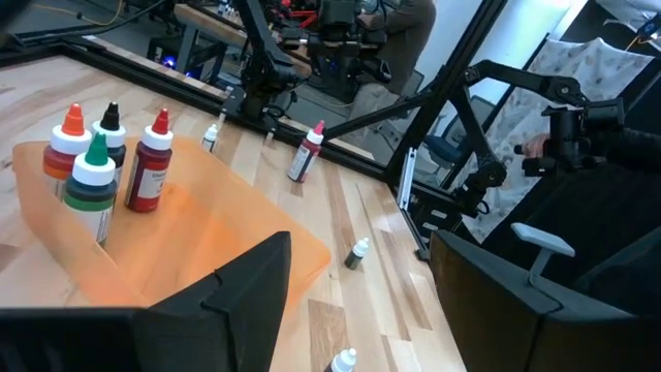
Prompt: If I flick the orange-topped bottle at pixel [69, 134] sideways toward whichever left-or-right border of the image is closest, does it go right or left?
Response: left

Prompt: Suppose two grippers wait at opposite side edges of the image. Which one, right or left, has the shorter reach to the orange-topped bottle at pixel [69, 134]?
Response: left

